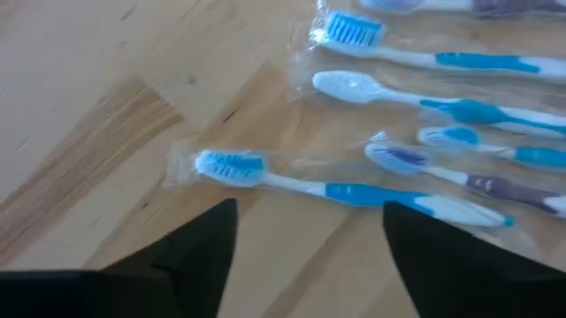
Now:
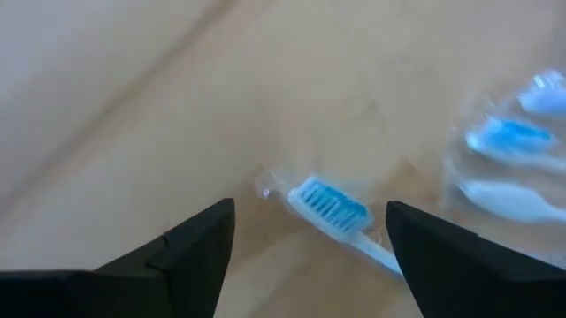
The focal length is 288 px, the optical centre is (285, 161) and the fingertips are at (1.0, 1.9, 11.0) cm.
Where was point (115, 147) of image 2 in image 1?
out of view
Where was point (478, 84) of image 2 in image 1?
out of view
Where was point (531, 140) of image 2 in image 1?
[365, 30]
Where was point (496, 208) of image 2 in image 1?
[341, 95]
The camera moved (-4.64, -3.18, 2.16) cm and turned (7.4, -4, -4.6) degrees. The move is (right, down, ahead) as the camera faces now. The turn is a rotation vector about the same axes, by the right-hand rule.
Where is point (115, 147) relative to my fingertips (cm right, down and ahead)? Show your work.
Same point in image 1: out of view, so can't triangulate
Depth by eye ≈ 11.4 cm
Right of the camera = (x - centre x) · depth / focal length = (115 - 285) · 11.4 / 288 = -6.7 cm
Down from the camera = (y - centre y) · depth / focal length = (147 - 161) · 11.4 / 288 = -0.6 cm
Offset = (right, down, depth) - fingertips = (-6.7, -0.6, 11.4) - (1.0, 1.9, 11.0) = (-7.7, -2.5, 0.4) cm
If I closed now, would that point be between the fingertips? no
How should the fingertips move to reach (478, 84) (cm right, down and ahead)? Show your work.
Same point in image 1: out of view, so can't triangulate
Depth by eye ≈ 13.0 cm
Right of the camera ≈ 8.8 cm
Down from the camera ≈ -3.6 cm
Offset = (right, down, depth) - fingertips = (8.8, -3.6, 13.0) - (1.0, 1.9, 11.0) = (7.8, -5.5, 2.0) cm
If I closed now, would that point be between the fingertips? no
